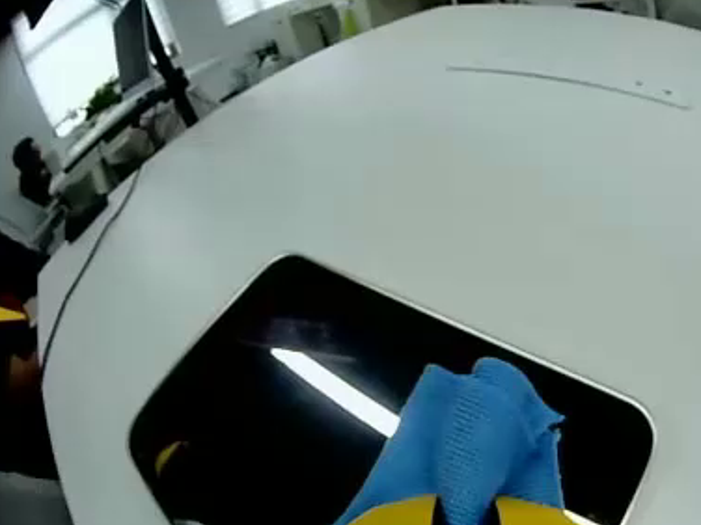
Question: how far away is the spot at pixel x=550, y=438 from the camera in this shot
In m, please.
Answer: 0.102 m.

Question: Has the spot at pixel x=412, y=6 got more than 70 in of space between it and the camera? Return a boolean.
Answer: True

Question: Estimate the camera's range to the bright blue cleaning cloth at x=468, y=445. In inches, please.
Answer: 3.9 in.

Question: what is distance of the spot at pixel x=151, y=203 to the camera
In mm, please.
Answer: Approximately 459 mm.

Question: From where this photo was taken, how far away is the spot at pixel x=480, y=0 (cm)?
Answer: Estimated at 322.9 cm.

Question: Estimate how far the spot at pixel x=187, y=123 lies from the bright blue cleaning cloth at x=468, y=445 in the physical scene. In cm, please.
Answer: About 104.1 cm.

